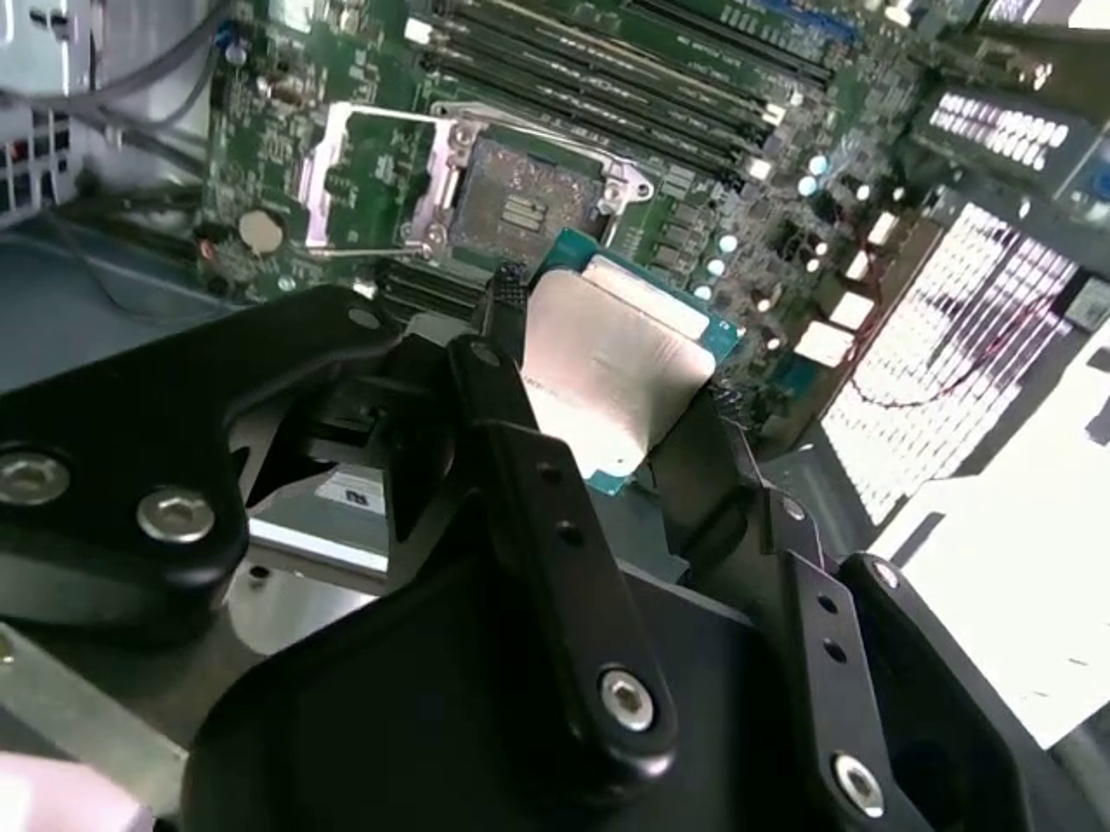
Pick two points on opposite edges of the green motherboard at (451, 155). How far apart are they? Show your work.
Real size ≈ 29.0 cm
Opposite edges: (211, 131), (867, 197)
Size in pixels = √((867 - 211)² + (197 - 131)²) = 659 px
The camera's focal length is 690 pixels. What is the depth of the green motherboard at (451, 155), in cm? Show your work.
Depth = focal length × real size / size in pixels = 690 × 29.0 / 659 = 30.4 cm
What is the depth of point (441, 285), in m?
0.333
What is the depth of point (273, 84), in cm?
29.1
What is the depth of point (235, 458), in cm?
8.6
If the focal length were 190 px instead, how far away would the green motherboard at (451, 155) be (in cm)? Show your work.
Depth = focal length × real size / size in pixels = 190 × 29.0 / 659 = 8.4 cm
